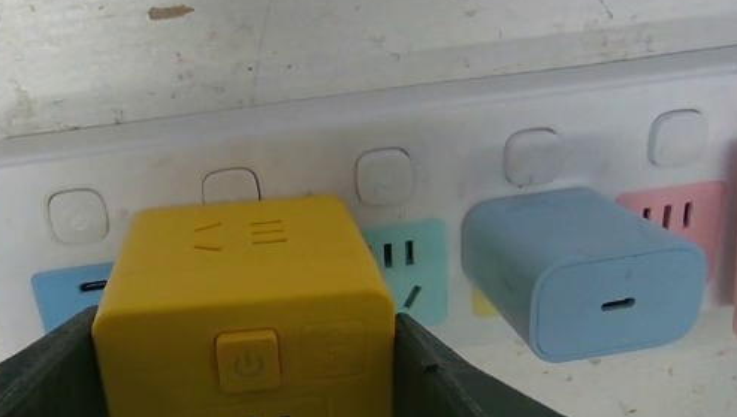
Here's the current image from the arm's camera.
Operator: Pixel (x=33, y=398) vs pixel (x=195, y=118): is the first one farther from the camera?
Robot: no
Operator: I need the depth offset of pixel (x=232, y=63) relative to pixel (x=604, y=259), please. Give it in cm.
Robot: approx. 3.7 centimeters
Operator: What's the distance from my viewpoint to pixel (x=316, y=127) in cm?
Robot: approx. 17.3 centimeters
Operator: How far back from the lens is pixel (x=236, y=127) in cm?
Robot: approx. 17.1 centimeters
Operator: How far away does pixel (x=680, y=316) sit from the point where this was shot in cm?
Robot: approx. 16.2 centimeters
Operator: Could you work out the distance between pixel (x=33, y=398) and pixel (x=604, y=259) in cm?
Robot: approx. 12.2 centimeters
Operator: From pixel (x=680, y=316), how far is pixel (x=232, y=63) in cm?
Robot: approx. 13.6 centimeters
